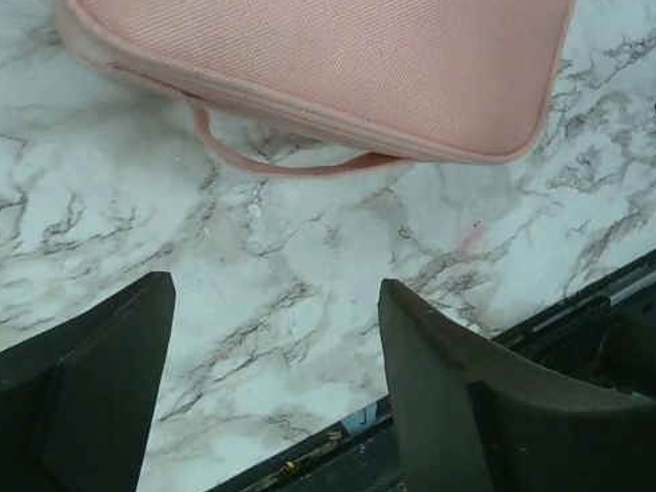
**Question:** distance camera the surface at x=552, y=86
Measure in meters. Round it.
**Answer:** approx. 0.29 m

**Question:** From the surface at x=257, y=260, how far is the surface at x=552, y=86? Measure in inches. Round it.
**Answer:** approx. 8 in

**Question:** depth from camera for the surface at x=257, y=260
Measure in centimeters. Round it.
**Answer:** approx. 33 cm

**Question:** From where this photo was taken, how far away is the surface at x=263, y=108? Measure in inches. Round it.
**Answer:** approx. 9 in

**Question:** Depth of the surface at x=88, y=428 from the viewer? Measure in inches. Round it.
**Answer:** approx. 4 in

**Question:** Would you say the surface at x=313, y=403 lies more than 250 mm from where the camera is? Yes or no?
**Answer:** yes

